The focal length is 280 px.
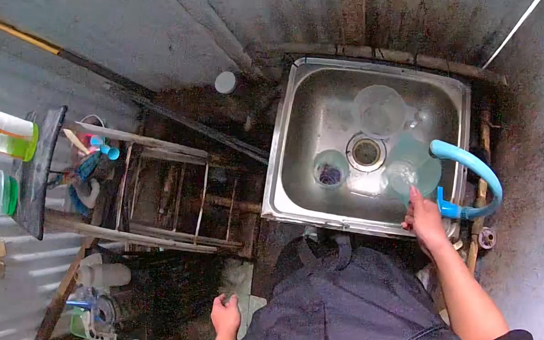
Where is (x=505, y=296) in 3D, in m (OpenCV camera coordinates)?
(0.470, 0.253, 0.380)

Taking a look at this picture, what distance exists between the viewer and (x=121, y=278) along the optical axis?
931mm

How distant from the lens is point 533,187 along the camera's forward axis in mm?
365

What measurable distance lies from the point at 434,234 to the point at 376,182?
1.050 feet

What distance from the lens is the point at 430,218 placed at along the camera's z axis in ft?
1.456

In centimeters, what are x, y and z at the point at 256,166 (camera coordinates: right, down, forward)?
(-7.4, -1.7, 131.7)

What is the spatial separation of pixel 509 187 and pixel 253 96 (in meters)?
0.992

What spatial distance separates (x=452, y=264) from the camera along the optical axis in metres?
0.372

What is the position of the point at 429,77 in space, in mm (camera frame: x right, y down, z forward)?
(403, -258, 630)

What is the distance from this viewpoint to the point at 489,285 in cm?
46.0

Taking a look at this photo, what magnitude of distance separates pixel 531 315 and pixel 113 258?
1.291 metres

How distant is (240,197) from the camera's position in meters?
1.330

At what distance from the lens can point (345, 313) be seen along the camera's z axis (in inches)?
10.50

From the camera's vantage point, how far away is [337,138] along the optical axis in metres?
0.758

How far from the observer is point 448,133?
63.3cm

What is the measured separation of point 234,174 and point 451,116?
94.9 centimetres
